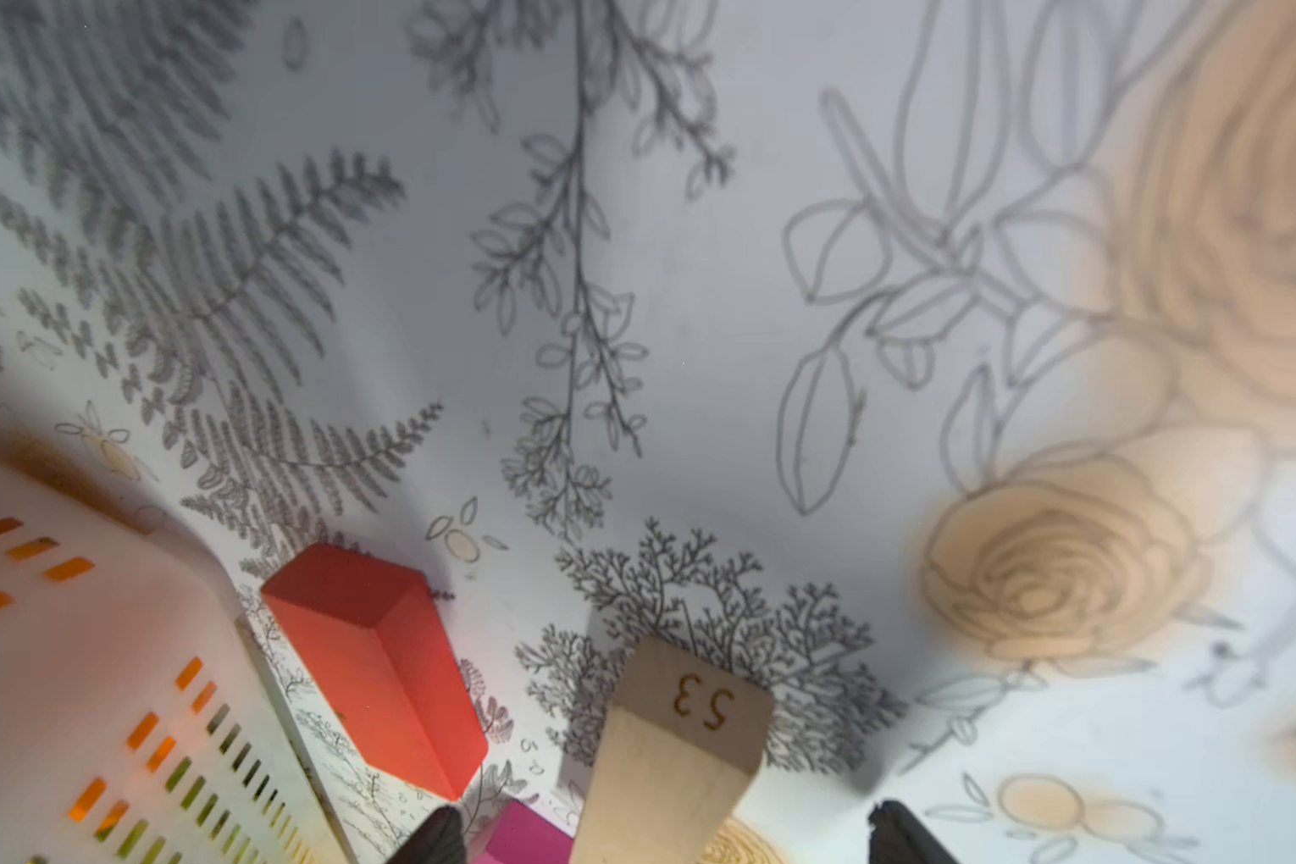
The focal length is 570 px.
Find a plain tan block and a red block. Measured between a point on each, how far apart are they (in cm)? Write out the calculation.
Plain tan block: pixel (684, 728), depth ≈ 9.1 cm
Red block: pixel (351, 605), depth ≈ 11.2 cm
Offset in the image plane ≈ 6.7 cm
Depth offset = 11.2 - 9.1 = 2.1 cm
Total distance = sqrt(offset in the image plane^2 + depth offset^2) = sqrt(6.7^2 + 2.1^2) = 7.0 cm
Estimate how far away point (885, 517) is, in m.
0.072
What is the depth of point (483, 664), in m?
0.133
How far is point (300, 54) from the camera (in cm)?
6.7
